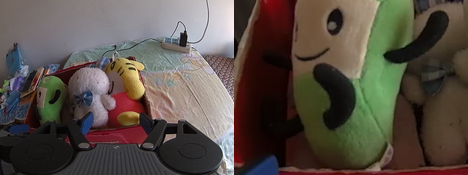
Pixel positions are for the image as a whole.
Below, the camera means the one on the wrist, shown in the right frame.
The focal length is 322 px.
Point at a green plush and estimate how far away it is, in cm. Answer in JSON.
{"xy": [351, 60], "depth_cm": 16.5}
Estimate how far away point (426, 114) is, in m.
0.23
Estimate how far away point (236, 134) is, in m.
0.17
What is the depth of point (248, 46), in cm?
20.1
